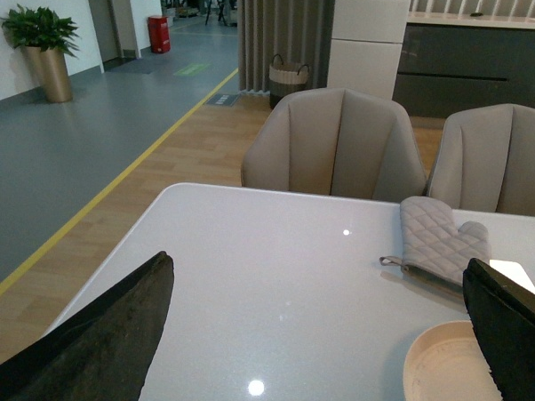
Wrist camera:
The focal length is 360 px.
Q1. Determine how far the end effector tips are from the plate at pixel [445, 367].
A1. approximately 16.6 inches

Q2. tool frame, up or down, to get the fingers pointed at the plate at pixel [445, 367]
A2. down

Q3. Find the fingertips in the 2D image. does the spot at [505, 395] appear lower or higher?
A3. lower

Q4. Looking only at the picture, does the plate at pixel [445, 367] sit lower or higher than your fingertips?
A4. lower

